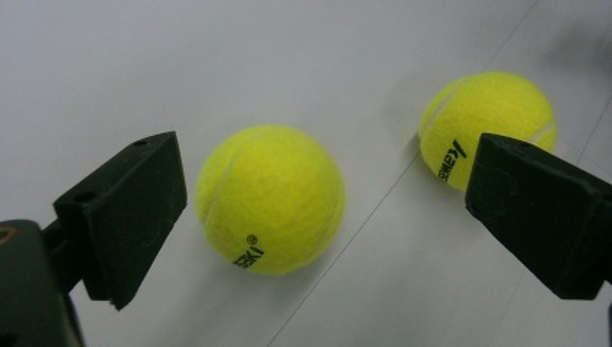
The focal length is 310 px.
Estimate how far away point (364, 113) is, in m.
0.209
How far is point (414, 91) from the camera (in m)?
0.222
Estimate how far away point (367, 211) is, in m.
0.184
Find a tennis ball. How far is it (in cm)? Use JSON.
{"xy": [270, 185], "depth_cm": 11.4}
